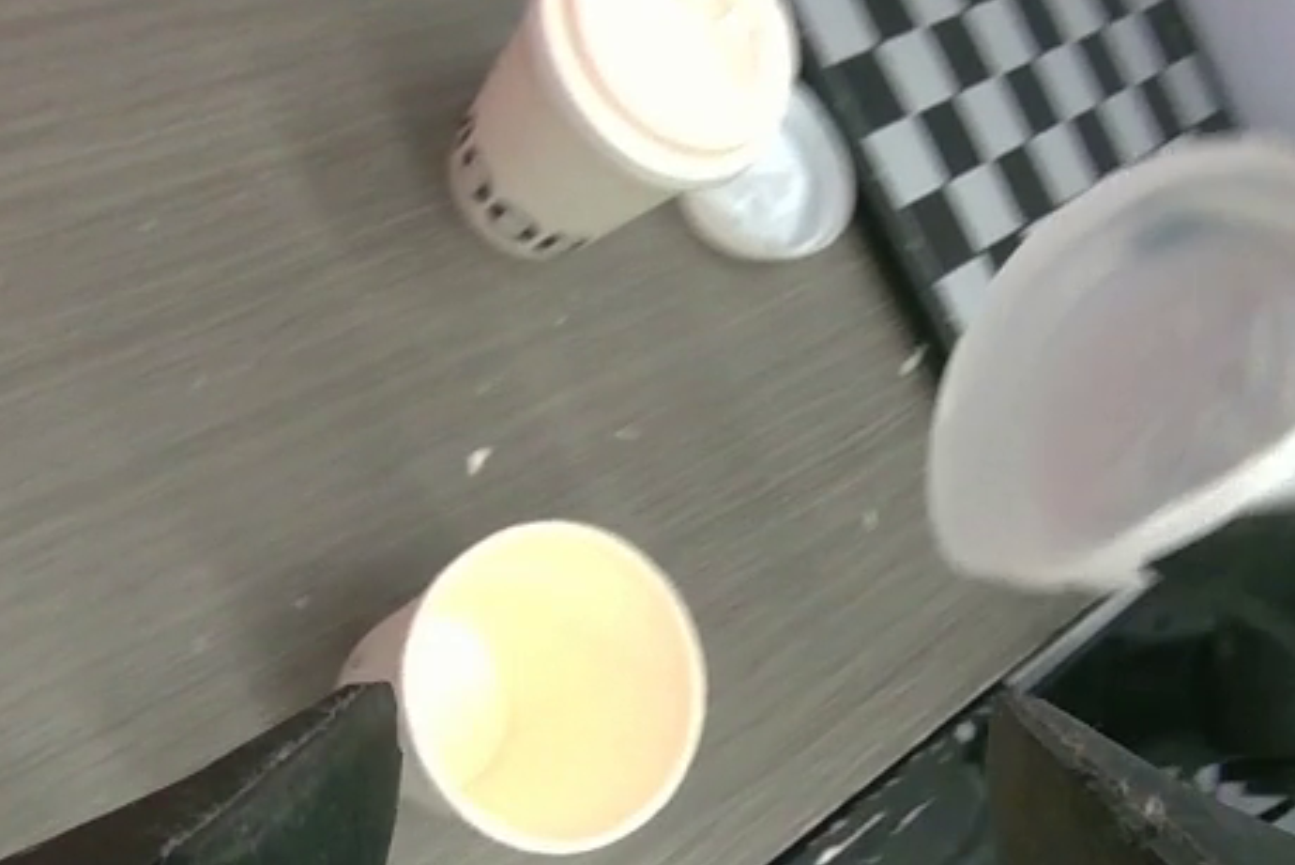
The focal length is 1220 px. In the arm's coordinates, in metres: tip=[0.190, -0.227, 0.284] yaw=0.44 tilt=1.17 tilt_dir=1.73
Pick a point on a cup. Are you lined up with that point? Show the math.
Cup: pixel (623, 116)
Spot straight below the gripper: (217, 784)
Offset right in the picture: about 0.076 m
Offset up in the picture: about 0.193 m
Picture right, in the arm's axes = (cos(yaw), sin(yaw)) = (cos(0.44), sin(0.44)) = (0.905, 0.426)
Picture up, in the arm's axes = (-sin(yaw), cos(yaw)) = (-0.426, 0.905)
Move = offset right * picture right + offset up * picture up = 0.076 * (0.905, 0.426) + 0.193 * (-0.426, 0.905) = (-0.013, 0.207) m
Target = tip + move = (0.190, -0.227) + (-0.013, 0.207) = (0.177, -0.020) m
Distance to move = sqrt((-0.013)^2 + 0.207^2) = 0.207 m
Lined up (within 0.02 m)? 0.207 >= 0.02, so no
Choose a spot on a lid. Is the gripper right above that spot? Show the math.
Lid: pixel (772, 215)
Spot straight below the gripper: (217, 784)
Offset right in the picture: about 0.205 m
Offset up in the picture: about 0.245 m
Picture right, in the arm's axes = (cos(yaw), sin(yaw)) = (cos(0.44), sin(0.44)) = (0.905, 0.426)
Picture up, in the arm's axes = (-sin(yaw), cos(yaw)) = (-0.426, 0.905)
Move = offset right * picture right + offset up * picture up = 0.205 * (0.905, 0.426) + 0.245 * (-0.426, 0.905) = (0.081, 0.309) m
Target = tip + move = (0.190, -0.227) + (0.081, 0.309) = (0.271, 0.082) m
Distance to move = sqrt(0.081^2 + 0.309^2) = 0.319 m
Lined up (within 0.02 m)? 0.319 >= 0.02, so no
